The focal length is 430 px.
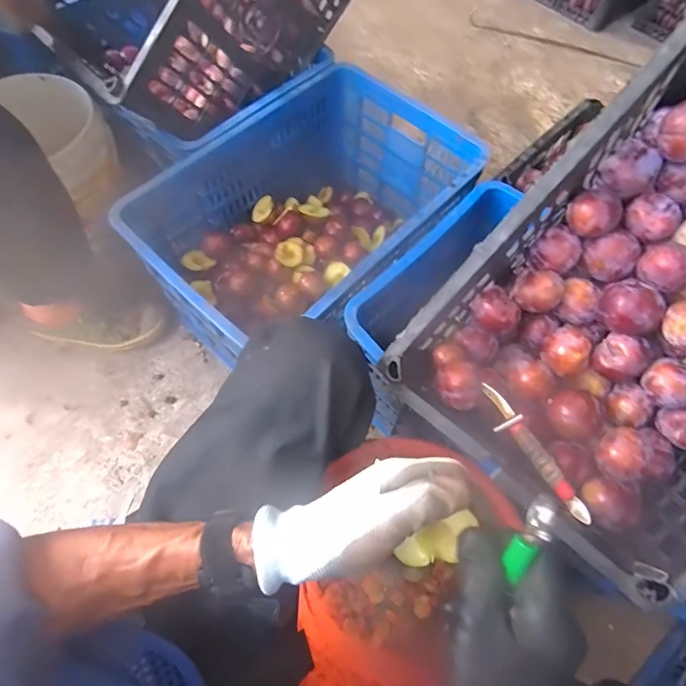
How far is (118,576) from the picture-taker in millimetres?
286

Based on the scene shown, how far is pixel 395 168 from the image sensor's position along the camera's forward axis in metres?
0.931

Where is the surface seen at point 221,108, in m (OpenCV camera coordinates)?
(-0.229, -0.443, 0.816)

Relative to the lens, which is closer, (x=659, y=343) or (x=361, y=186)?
(x=659, y=343)

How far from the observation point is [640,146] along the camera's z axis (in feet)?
1.624

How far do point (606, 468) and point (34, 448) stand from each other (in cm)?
95.6

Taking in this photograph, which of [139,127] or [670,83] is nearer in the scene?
[670,83]

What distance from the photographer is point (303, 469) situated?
382mm

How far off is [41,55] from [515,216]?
1139 millimetres

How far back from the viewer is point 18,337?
91.4cm

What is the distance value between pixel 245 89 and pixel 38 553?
0.820m

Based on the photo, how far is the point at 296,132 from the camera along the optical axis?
2.859ft

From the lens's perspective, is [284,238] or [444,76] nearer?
[284,238]

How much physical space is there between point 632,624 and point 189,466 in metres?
0.778

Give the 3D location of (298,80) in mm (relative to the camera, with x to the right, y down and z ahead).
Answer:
(-82, -490, 808)

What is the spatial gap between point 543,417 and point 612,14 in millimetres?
1801

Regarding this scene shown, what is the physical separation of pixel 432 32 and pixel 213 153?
1190 millimetres

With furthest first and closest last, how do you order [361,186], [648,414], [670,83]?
[361,186], [648,414], [670,83]

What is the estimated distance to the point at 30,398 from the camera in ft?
2.869

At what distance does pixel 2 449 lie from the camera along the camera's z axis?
0.838 m

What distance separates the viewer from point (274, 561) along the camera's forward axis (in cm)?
28.2

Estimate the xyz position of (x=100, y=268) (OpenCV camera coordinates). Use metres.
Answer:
(-0.495, -0.153, 0.887)

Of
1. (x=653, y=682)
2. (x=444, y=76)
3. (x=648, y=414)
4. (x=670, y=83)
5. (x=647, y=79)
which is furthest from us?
(x=444, y=76)
